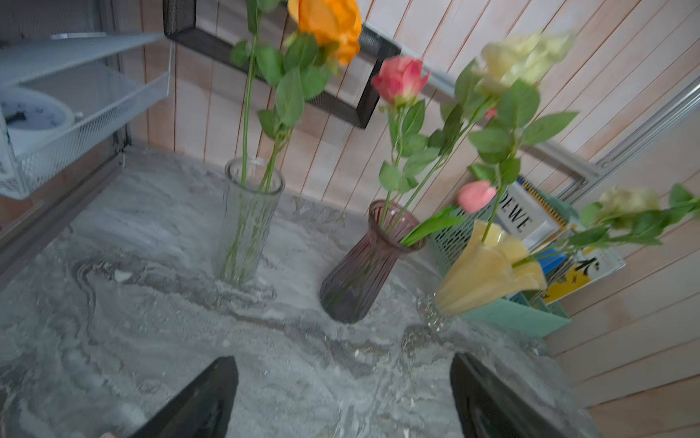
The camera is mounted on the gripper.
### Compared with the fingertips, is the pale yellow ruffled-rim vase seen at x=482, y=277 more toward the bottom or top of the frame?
The pale yellow ruffled-rim vase seen at x=482, y=277 is nearer the top of the frame than the fingertips.

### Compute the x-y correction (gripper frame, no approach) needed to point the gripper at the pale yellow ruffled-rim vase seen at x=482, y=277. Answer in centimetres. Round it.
You'd move 25 cm right and 19 cm down.

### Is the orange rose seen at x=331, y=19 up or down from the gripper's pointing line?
Move the gripper up.

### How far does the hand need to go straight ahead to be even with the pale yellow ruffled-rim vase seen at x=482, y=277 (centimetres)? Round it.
About 29 cm along the axis.

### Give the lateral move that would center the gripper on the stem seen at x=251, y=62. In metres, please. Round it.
0.11 m left or so.

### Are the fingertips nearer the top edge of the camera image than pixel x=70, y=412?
Yes.

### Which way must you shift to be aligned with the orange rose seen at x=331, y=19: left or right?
My answer: left.

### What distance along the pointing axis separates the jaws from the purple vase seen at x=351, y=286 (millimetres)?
About 259 mm, forward only.

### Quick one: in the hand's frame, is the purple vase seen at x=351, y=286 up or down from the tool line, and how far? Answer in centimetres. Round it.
You'd move 18 cm down.

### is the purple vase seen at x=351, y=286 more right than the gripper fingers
Yes

